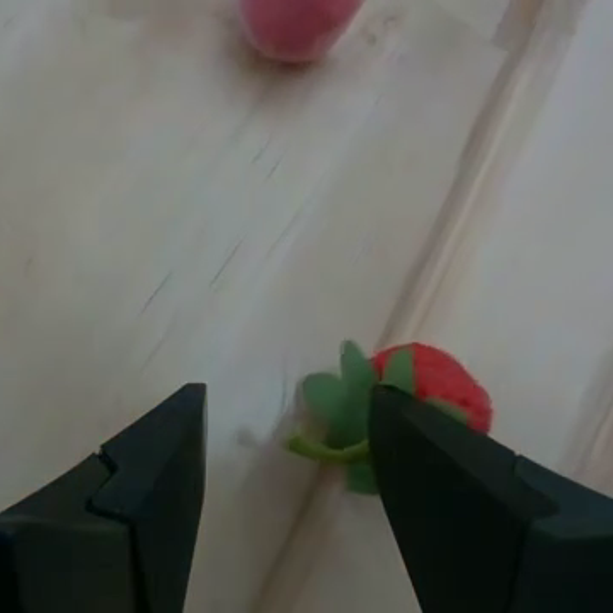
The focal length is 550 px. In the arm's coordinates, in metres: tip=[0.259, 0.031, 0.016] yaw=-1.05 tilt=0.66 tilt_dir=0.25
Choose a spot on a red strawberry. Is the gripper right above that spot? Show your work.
Red strawberry: at (448, 383)
Spot straight below the gripper: (273, 414)
Gap right in the image ≈ 0.034 m
Gap up in the image ≈ 0.005 m
Image right, in the arm's axes = (cos(yaw), sin(yaw)) = (cos(-1.05), sin(-1.05)) = (0.498, -0.867)
Image up, in the arm's axes = (-sin(yaw), cos(yaw)) = (0.867, 0.498)
Move = gap right × image right + gap up × image up = 0.034 × (0.498, -0.867) + 0.005 × (0.867, 0.498) = (0.021, -0.027) m
New position = tip + move = (0.259, 0.031) + (0.021, -0.027) = (0.280, 0.004) m
Distance to move = √(0.021² + (-0.027)²) = 0.034 m
Lined up (within 0.02 m)? 0.034 ≥ 0.02, so no
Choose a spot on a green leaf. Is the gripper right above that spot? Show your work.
Green leaf: at (324, 385)
Spot straight below the gripper: (273, 414)
Gap right in the image ≈ 0.012 m
Gap up in the image ≈ 0.006 m
Image right, in the arm's axes = (cos(yaw), sin(yaw)) = (cos(-1.05), sin(-1.05)) = (0.498, -0.867)
Image up, in the arm's axes = (-sin(yaw), cos(yaw)) = (0.867, 0.498)
Move = gap right × image right + gap up × image up = 0.012 × (0.498, -0.867) + 0.006 × (0.867, 0.498) = (0.011, -0.007) m
New position = tip + move = (0.259, 0.031) + (0.011, -0.007) = (0.270, 0.024) m
Distance to move = √(0.011² + (-0.007)²) = 0.013 m
Lined up (within 0.02 m)? 0.013 < 0.02, so yes
